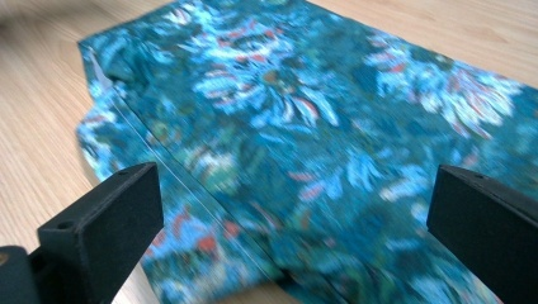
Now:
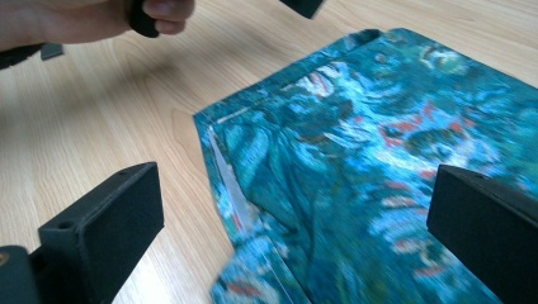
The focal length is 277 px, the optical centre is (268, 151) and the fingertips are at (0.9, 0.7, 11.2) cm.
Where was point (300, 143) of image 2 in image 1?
[158, 51]
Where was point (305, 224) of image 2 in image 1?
[143, 83]
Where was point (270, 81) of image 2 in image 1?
[144, 17]
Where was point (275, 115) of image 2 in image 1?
[138, 32]
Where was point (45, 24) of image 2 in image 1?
out of view
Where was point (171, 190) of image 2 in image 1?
[55, 89]
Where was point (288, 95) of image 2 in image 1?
[153, 22]
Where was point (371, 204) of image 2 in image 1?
[198, 77]
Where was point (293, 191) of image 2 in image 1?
[142, 71]
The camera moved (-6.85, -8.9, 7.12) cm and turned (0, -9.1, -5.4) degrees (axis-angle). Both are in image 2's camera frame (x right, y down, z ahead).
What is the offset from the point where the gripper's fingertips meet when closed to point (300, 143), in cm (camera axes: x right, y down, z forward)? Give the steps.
Same point in image 1: (158, 51)
Lens distortion: small
With the camera's turn undone = (158, 51) rotated by (0, 9.1, 5.4) degrees = (215, 48)
Parallax in y = 48 − 143 = -95 px
Pixels from centre = 48 − 151 = -103 px
Depth = (focal length × move down − pixels from centre × move ahead) ÷ parallax = (277 × (-8.9) − (-103) × 7.12) ÷ (-95) = (-2465.3 − (-733.36)) ÷ (-95) = -1731.94 ÷ (-95) = 18.2 cm
Right of the camera = (x − centre x) × depth ÷ focal length = (300 − 268) × 18.2 ÷ 277 = 2.1 cm
Down from the camera = (y − centre y) × depth ÷ focal length = (143 − 151) × 18.2 ÷ 277 = -0.5 cm
From the fingertips = (right, down, depth) − fingertips = (2.1, -0.5, 18.2) − (0.9, 0.7, 11.2) = (1.2, -1.2, 7.0) cm
Is that point where the fingertips would close? no
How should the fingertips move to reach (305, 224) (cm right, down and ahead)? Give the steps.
Same point in image 1: (143, 83)
Lens distortion: small
With the camera's turn undone = (143, 83) rotated by (0, 9.1, 5.4) degrees = (199, 78)
Parallax in y = 78 − 224 = -146 px
Pixels from centre = 78 − 151 = -73 px
Depth = (focal length × move down − pixels from centre × move ahead) ÷ parallax = (277 × (-8.9) − (-73) × 7.12) ÷ (-146) = (-2465.3 − (-519.76)) ÷ (-146) = -1945.54 ÷ (-146) = 13.3 cm
Right of the camera = (x − centre x) × depth ÷ focal length = (305 − 268) × 13.3 ÷ 277 = 1.8 cm
Down from the camera = (y − centre y) × depth ÷ focal length = (224 − 151) × 13.3 ÷ 277 = 3.5 cm
From the fingertips = (right, down, depth) − fingertips = (1.8, 3.5, 13.3) − (0.9, 0.7, 11.2) = (0.9, 2.8, 2.1) cm
Is that point where the fingertips would close? no
